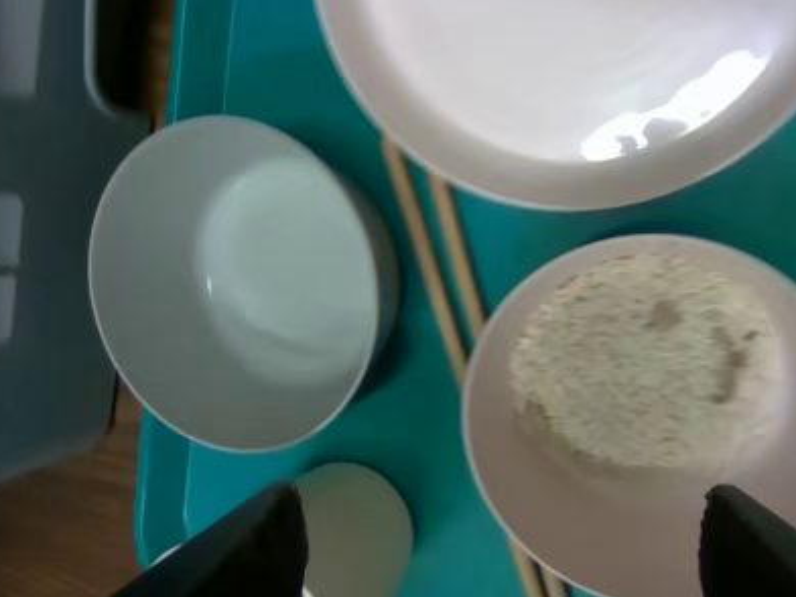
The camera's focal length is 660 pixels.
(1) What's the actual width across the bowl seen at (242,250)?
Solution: 11.6 cm
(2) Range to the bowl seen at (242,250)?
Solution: 27.8 cm
